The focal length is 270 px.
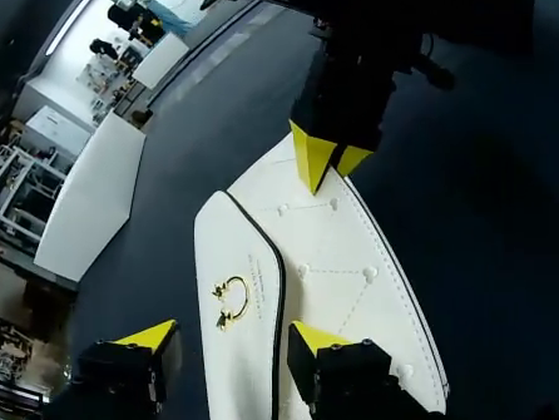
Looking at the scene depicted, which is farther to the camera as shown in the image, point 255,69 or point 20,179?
point 20,179

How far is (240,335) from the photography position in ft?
0.456

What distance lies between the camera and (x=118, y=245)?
45.1 cm

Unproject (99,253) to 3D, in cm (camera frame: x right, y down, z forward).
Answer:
(-40.8, 9.6, 50.1)

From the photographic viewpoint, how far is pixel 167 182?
17.12 inches

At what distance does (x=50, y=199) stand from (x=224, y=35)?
346.4 cm

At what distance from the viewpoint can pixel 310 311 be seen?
0.129 m

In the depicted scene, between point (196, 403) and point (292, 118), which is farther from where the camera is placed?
point (196, 403)

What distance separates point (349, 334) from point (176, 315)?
21.3cm

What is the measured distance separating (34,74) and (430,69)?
6094mm

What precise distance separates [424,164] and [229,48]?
2.256 feet

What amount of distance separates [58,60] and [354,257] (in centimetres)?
606.5

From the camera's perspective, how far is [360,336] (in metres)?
0.105

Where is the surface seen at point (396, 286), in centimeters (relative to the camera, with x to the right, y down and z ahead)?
(5.2, 3.1, 10.3)

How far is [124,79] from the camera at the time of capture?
4.165 m

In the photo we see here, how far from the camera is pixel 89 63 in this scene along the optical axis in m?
3.642

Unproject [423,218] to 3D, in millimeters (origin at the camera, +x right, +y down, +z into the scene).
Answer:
(99, 4, 163)

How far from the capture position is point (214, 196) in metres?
0.221

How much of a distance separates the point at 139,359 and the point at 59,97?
5873 millimetres

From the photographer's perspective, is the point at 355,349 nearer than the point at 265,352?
Yes

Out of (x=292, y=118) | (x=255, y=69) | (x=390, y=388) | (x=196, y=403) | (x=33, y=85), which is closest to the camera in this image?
(x=390, y=388)

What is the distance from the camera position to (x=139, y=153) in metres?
0.650

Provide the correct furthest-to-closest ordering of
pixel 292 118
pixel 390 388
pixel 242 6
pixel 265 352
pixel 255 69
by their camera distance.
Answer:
pixel 242 6 > pixel 255 69 > pixel 292 118 > pixel 265 352 > pixel 390 388
